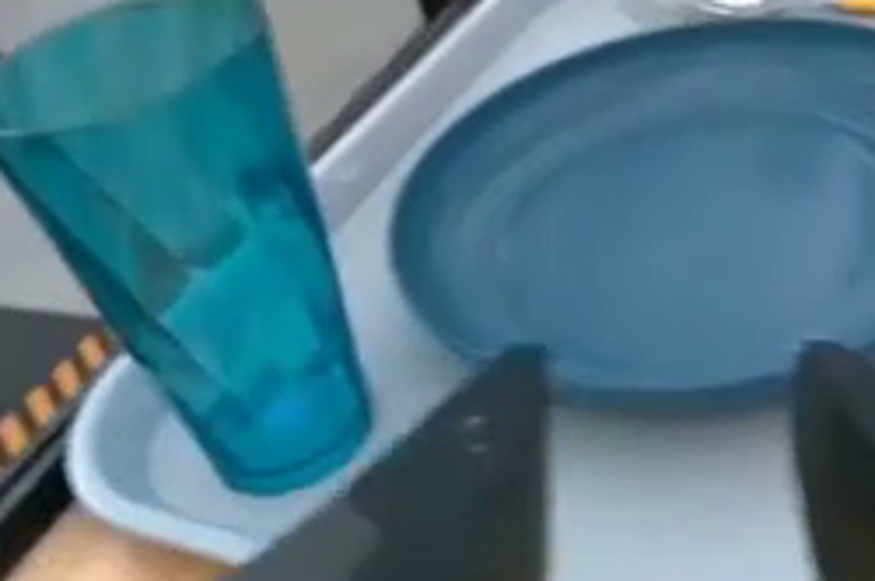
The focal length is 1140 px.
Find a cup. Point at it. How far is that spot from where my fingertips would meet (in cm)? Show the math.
Where the fingertips would meet: at (688, 404), depth ≈ 11.0 cm
Cup: at (173, 281), depth ≈ 34.4 cm
Forward = object depth - fingertip depth = 34.4 - 11.0 = 23.4 cm
Right of the fingertips ≈ -13.5 cm
Down from the fingertips ≈ 0.4 cm
Distance = √(forward² + right² + down²) = √(23.4² + (-13.5)² + 0.4²) = 27.0 cm
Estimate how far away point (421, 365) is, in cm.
43.9
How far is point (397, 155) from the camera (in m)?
0.568
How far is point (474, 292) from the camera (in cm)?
45.7
